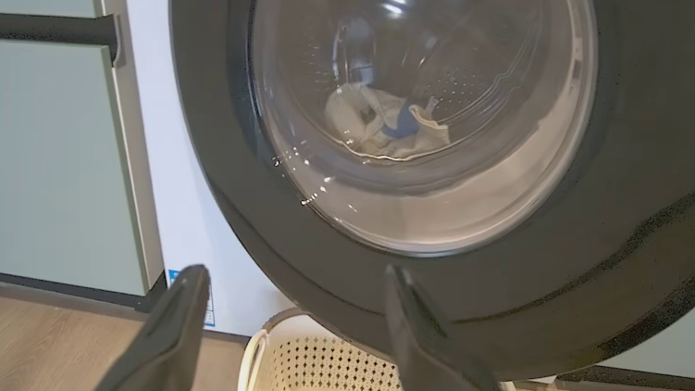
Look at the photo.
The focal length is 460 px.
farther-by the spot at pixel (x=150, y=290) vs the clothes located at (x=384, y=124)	17.0 cm
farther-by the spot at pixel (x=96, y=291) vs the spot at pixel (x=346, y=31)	24.1 cm
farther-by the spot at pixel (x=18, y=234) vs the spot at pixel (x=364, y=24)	16.0 cm
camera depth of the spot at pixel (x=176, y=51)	46.5 cm
